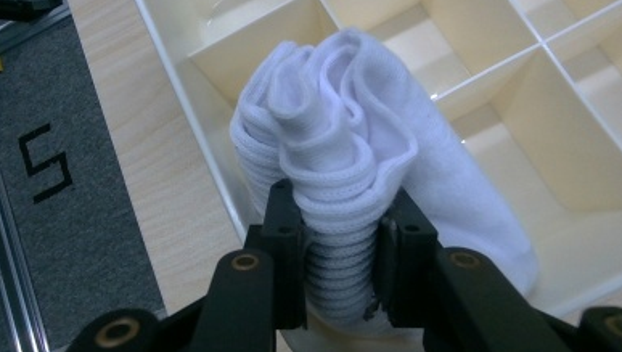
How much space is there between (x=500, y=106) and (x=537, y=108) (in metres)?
0.024

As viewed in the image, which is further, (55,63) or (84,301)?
(55,63)

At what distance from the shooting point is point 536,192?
16.0 centimetres

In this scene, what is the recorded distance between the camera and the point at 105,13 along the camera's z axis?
0.692ft

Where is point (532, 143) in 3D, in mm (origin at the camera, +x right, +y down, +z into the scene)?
(98, -14, 154)

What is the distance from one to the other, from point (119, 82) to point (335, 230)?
0.179 m

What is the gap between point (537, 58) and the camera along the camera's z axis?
0.417ft

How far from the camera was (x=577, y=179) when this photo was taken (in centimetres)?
13.9

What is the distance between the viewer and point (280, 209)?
0.084m

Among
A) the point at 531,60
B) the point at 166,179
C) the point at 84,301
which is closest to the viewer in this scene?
the point at 531,60

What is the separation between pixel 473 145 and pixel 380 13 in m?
0.079

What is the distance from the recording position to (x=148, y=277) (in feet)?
2.615

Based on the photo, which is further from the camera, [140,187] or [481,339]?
[140,187]

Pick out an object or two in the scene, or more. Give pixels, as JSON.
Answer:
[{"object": "sock", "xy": [367, 164]}]

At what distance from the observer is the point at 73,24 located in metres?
0.945

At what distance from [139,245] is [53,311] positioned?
0.266 metres

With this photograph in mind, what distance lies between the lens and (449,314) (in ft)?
0.202

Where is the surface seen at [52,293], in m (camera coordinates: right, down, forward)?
(-0.628, 0.284, 0.823)
